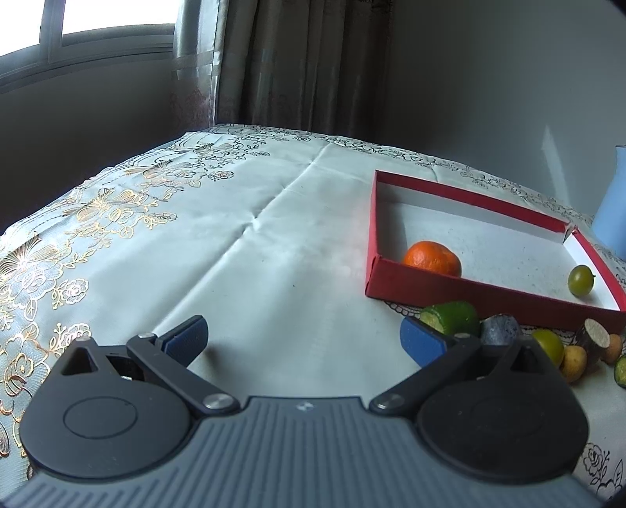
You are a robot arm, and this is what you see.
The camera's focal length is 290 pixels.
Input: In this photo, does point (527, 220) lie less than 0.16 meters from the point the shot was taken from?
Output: no
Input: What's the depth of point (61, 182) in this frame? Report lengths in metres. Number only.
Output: 0.542
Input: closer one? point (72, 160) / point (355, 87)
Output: point (72, 160)
